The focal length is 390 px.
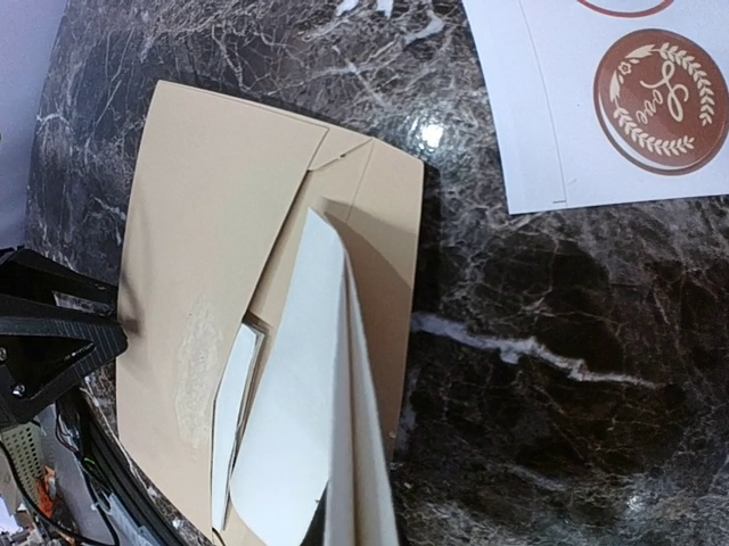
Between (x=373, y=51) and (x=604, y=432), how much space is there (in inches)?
4.58

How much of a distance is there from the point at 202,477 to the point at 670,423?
18.9 centimetres

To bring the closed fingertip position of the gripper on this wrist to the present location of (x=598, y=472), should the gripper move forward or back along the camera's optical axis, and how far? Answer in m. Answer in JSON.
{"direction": "back", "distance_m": 0.018}

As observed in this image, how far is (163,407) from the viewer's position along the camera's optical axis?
0.570 feet

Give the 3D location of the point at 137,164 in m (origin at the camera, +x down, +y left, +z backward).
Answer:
(-0.053, 0.106, -0.165)

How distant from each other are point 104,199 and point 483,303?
21.9 centimetres

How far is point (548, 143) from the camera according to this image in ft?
0.251

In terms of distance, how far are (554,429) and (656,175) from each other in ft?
0.208

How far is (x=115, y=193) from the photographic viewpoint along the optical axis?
189mm

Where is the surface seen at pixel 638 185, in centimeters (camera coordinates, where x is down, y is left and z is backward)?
(-1.9, -6.1, -6.7)

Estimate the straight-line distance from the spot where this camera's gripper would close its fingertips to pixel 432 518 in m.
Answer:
0.034

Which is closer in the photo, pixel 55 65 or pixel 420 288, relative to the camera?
pixel 420 288

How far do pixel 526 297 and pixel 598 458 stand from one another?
0.046 meters

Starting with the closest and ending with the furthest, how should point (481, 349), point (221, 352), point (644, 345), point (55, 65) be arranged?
point (644, 345) < point (481, 349) < point (221, 352) < point (55, 65)

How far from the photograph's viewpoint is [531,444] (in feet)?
0.279

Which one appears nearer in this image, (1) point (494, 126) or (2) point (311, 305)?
(1) point (494, 126)

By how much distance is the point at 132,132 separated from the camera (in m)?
0.174

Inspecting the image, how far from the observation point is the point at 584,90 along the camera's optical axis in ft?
0.227

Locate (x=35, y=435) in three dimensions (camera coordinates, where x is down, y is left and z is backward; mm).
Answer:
(290, 573, -499)

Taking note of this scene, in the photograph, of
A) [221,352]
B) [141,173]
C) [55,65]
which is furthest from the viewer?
[55,65]

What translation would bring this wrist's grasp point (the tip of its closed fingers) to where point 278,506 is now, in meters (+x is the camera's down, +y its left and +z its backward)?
(0.039, 0.030, -0.039)

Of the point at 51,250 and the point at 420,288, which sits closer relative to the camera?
the point at 420,288

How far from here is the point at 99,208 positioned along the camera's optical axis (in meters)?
0.204

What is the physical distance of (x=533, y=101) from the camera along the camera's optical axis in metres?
0.076

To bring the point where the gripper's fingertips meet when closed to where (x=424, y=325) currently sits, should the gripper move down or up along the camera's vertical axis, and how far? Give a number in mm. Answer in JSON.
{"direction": "up", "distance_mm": 39}

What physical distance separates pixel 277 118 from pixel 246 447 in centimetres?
12.1

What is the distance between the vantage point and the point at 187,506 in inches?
7.10
